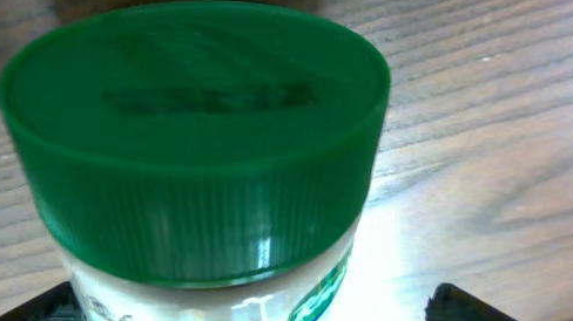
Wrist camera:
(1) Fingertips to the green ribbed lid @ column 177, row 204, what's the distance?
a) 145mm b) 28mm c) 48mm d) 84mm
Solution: c) 48mm
